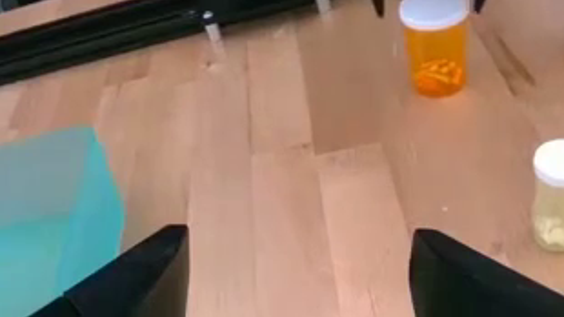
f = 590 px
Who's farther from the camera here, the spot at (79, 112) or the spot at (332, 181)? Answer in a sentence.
That would be the spot at (79, 112).

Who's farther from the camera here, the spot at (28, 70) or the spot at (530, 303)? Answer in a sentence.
That would be the spot at (28, 70).

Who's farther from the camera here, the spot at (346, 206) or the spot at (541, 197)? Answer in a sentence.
That would be the spot at (346, 206).

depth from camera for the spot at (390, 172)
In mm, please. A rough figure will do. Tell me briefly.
Around 392 millimetres.

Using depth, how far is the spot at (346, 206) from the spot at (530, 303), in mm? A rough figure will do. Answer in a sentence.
It comes to 304 millimetres.

